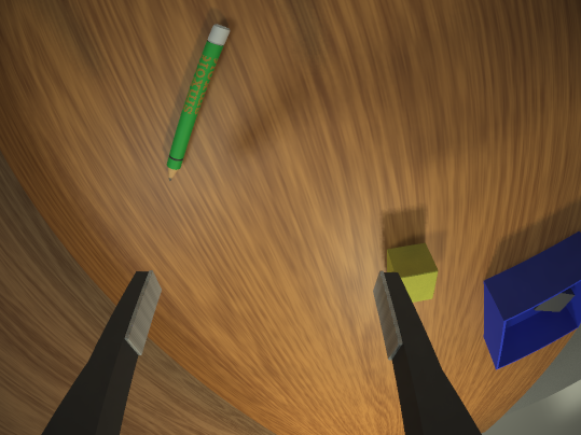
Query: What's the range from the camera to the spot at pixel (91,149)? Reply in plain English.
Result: I'd estimate 17.9 centimetres.
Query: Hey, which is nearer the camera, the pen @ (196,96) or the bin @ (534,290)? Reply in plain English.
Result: The closer one is the pen.
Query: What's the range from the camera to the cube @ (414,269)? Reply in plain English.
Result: The cube @ (414,269) sits about 20.0 centimetres away.
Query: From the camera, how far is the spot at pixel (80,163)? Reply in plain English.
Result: 18.5 centimetres from the camera.
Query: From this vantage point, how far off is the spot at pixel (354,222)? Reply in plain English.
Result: The camera is 21.1 centimetres from the spot at pixel (354,222).
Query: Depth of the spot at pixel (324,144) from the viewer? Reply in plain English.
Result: 17.8 centimetres from the camera.
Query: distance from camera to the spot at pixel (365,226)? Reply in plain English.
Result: 21.3 centimetres or so.
